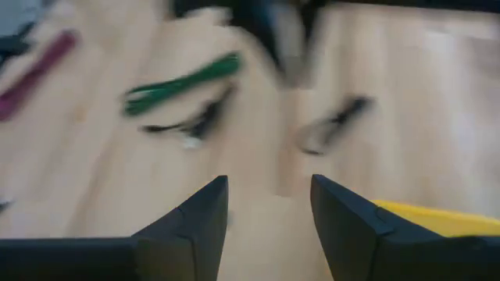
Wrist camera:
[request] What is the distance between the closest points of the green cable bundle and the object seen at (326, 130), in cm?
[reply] 12 cm.
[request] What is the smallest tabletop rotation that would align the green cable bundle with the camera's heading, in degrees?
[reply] 70 deg.
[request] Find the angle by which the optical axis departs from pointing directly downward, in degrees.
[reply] 27 deg.
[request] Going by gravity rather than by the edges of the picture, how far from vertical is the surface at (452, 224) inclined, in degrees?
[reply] 26 deg.
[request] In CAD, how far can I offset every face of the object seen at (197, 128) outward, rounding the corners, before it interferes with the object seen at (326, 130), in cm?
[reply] 9 cm.
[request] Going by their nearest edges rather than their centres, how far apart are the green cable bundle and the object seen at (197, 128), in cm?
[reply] 2 cm.
